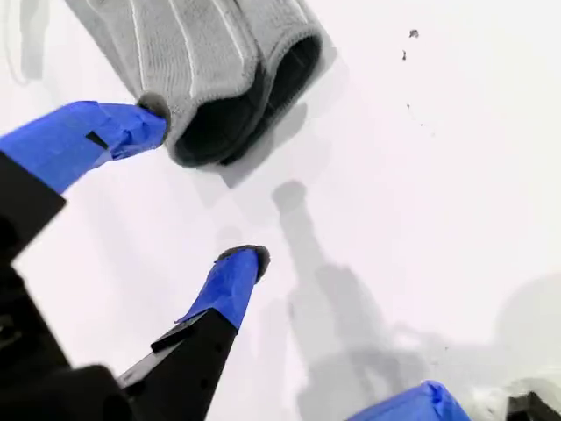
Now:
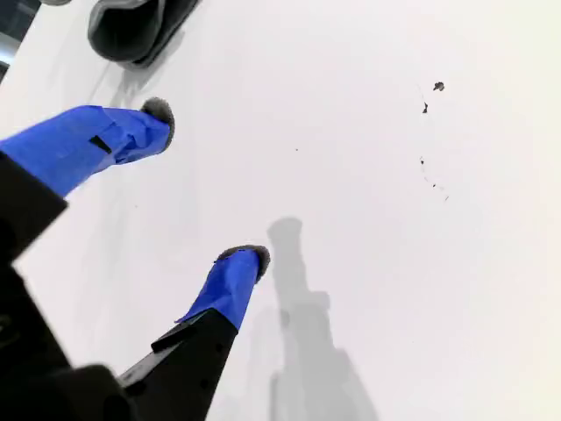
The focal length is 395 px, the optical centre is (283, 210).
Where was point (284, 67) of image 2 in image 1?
hidden
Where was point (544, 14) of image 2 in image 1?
out of view
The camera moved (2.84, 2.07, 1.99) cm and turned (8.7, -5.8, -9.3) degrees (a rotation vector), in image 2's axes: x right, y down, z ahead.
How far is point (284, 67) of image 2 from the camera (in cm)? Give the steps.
In image 1: hidden, so can't triangulate
Estimated depth ≈ 19.5 cm
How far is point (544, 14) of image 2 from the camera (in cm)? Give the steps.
In image 1: out of view, so can't triangulate
Estimated depth ≈ 12.1 cm
